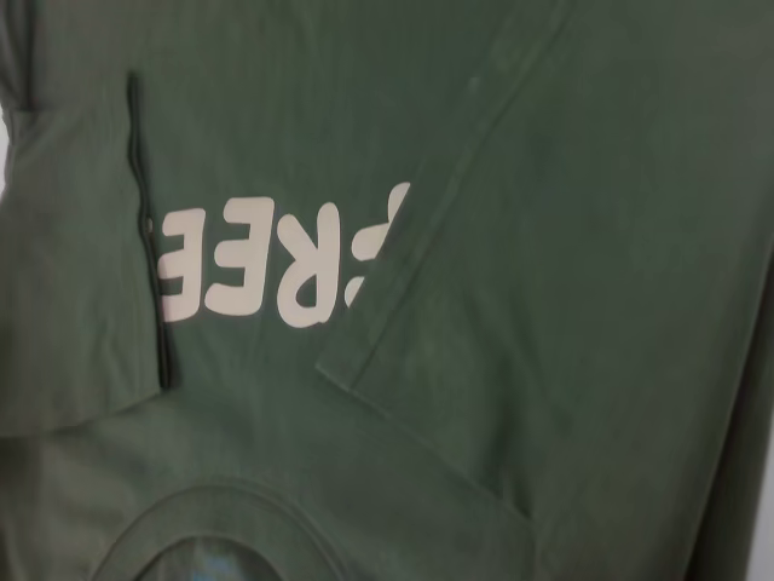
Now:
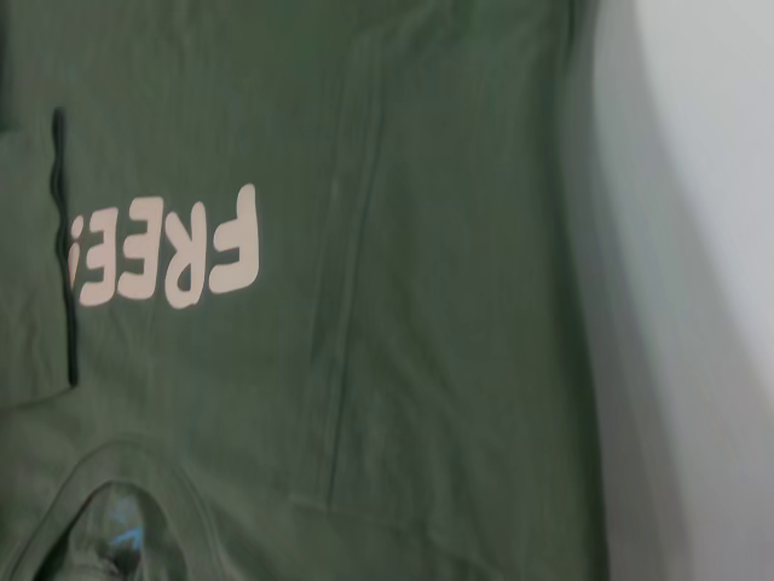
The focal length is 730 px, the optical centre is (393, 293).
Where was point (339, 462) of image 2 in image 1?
out of view
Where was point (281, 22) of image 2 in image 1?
[472, 230]
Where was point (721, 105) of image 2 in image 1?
out of view
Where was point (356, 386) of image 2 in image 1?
out of view
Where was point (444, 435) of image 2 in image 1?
out of view
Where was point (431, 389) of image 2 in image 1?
out of view
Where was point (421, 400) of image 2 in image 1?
out of view
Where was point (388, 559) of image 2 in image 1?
out of view
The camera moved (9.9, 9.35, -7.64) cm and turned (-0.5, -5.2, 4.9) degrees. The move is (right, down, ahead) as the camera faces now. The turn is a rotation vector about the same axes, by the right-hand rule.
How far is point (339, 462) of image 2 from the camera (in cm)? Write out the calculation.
Match in image 1: out of view, so can't triangulate
Depth by eye: about 27.2 cm
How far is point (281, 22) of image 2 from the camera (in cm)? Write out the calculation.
Match in image 1: (472, 230)
Lens distortion: small
Without the rotation = (472, 230) rotated by (0.5, 5.2, -4.9) degrees = (534, 213)
Parallax in x = 534 - 281 = 253 px
Pixels from centre = 534 - 393 = 141 px
Depth = (focal length * move right - pixels from centre * move ahead) / parallax = (730 * 9.9 - 141 * (-7.64)) / 253 = (7227 - (-1077.24)) / 253 = 8304.24 / 253 = 32.8 cm
